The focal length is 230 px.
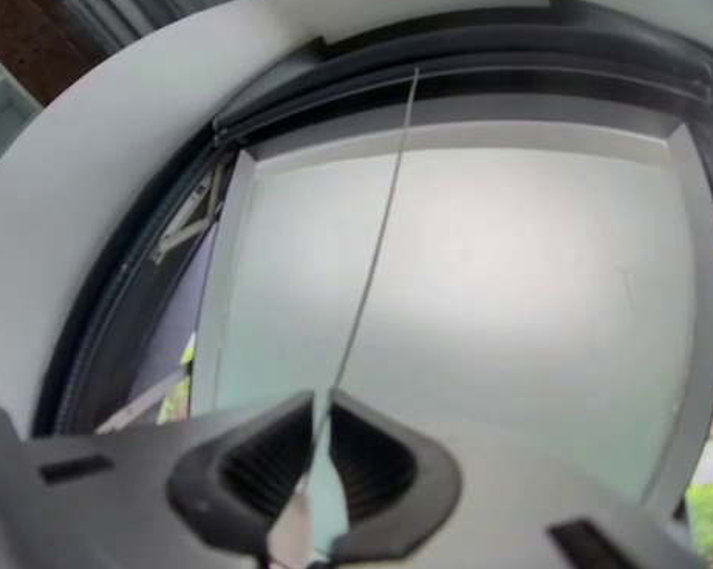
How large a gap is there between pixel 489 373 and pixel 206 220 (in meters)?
0.531

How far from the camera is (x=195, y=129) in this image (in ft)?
1.266

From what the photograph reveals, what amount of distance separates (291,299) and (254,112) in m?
0.340

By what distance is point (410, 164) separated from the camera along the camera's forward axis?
1.053 ft

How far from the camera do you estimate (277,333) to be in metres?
0.374

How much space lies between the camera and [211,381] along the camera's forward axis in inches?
16.46

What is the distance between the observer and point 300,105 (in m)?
0.281

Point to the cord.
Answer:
(382, 229)

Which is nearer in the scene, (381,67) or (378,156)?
(381,67)

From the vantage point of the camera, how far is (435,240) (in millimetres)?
295

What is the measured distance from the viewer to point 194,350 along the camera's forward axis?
39.1 centimetres

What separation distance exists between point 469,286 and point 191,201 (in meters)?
0.479

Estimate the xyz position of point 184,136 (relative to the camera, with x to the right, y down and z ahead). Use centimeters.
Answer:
(-36.1, -32.6, 36.8)

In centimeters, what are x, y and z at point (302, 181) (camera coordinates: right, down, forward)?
(-9.7, -19.3, 40.3)

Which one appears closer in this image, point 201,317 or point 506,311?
point 506,311

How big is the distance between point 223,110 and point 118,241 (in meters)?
0.387

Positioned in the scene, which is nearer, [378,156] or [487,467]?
[487,467]

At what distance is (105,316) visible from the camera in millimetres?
232
